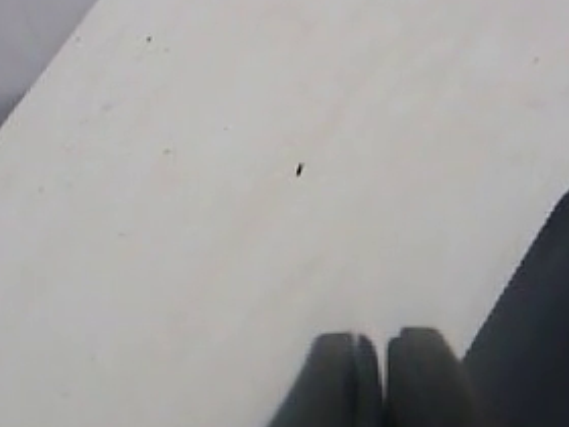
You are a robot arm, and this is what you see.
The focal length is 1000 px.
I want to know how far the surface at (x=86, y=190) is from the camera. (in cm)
39.3 cm

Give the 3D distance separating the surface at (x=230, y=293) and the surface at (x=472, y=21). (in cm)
12.4 cm

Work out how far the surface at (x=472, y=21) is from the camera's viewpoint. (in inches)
13.4 in

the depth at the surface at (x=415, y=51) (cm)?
34.6 cm

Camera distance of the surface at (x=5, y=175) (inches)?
16.5 in

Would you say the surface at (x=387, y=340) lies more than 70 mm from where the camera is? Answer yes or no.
yes

